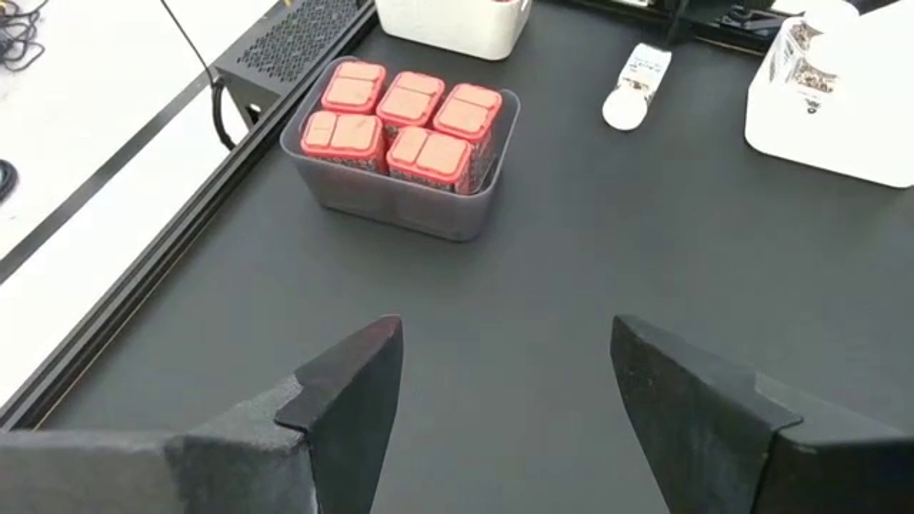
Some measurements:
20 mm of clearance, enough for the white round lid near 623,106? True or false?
false
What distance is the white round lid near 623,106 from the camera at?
20.5 in
